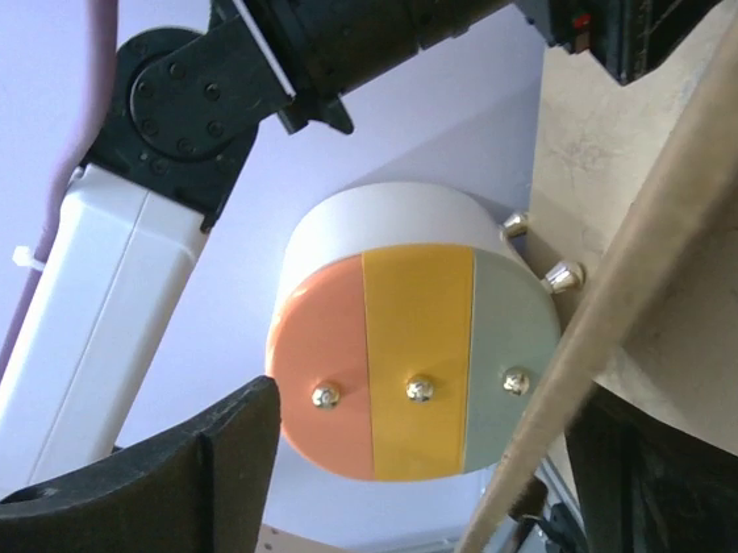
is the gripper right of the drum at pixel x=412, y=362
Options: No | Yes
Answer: Yes
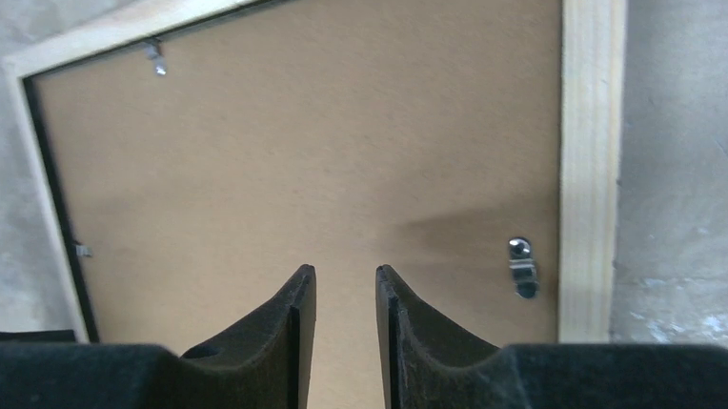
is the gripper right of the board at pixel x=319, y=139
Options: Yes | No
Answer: Yes
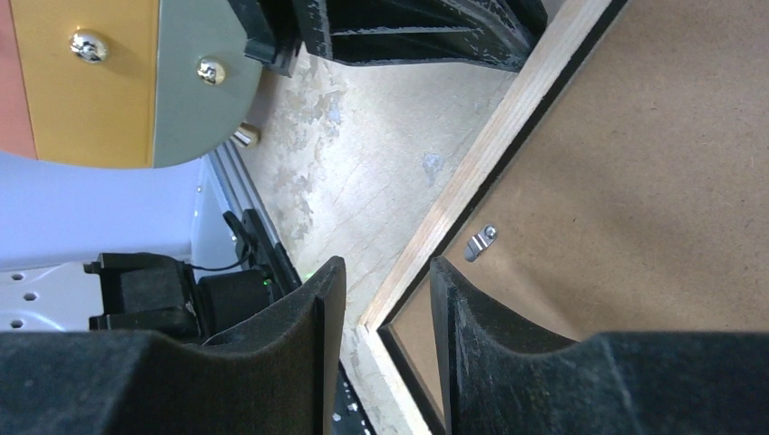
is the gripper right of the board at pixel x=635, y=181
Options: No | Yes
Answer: No
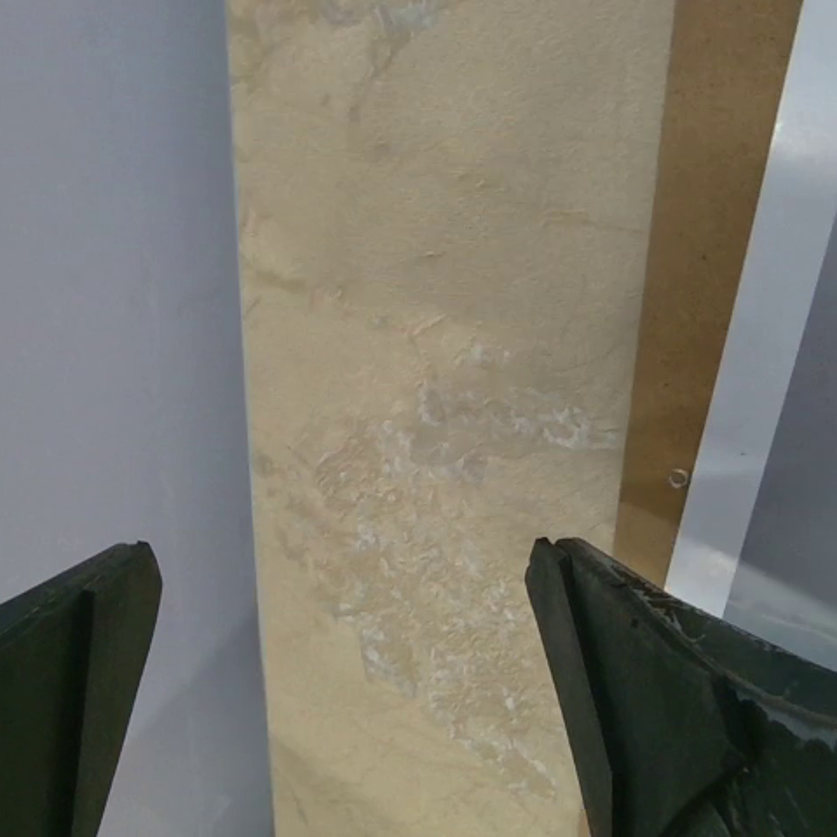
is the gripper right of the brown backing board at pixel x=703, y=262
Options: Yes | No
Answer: No
